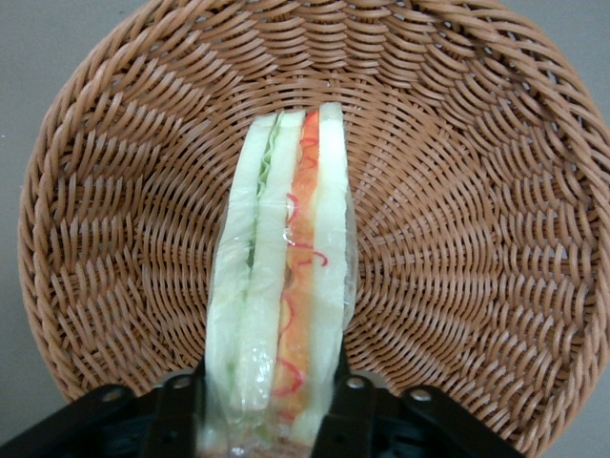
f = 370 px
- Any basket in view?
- yes
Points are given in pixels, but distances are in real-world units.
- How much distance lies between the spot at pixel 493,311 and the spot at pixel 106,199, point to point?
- 9.0 inches
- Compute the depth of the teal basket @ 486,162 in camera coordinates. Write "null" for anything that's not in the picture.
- null
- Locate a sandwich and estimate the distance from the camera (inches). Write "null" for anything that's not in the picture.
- 286,258, 5.3 inches
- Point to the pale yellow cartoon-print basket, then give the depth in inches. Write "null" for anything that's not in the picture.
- null
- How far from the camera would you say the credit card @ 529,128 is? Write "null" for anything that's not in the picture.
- null
